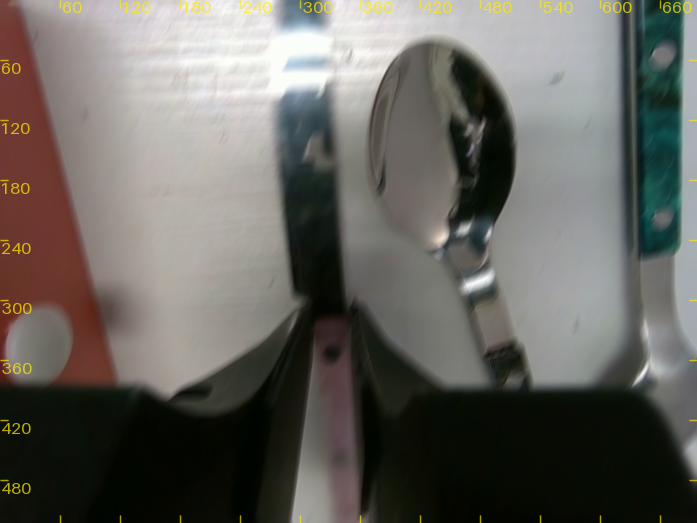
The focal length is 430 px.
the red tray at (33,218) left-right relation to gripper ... Left.
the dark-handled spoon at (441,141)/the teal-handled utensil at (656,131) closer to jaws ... The dark-handled spoon.
